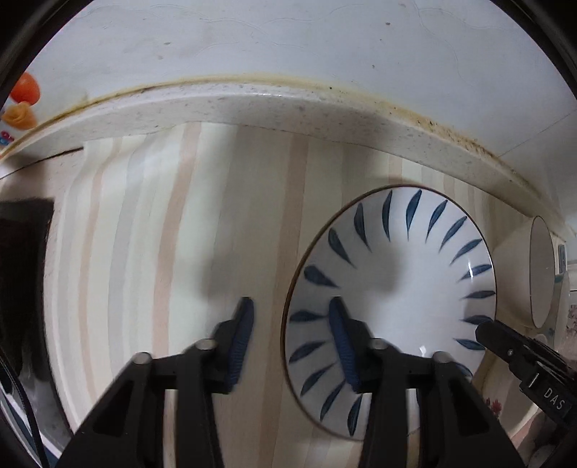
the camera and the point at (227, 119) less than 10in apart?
yep

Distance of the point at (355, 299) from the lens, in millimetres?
approximately 157mm

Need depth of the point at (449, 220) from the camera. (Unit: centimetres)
approximately 15.0cm

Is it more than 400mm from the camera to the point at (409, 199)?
nope

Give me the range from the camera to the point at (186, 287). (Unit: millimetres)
approximately 149mm

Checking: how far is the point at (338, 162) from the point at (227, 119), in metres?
approximately 0.103m

